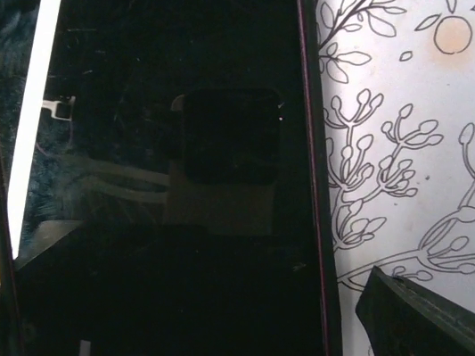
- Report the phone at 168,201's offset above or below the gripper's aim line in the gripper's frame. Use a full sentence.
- The up/down move of the end effector in its own frame that lines it up with the phone at 168,201 is 24mm up.
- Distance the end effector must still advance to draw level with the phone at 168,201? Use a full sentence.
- The approach-axis offset between the TCP and the phone at 168,201 is 9mm.
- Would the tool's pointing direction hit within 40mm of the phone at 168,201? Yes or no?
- Yes.
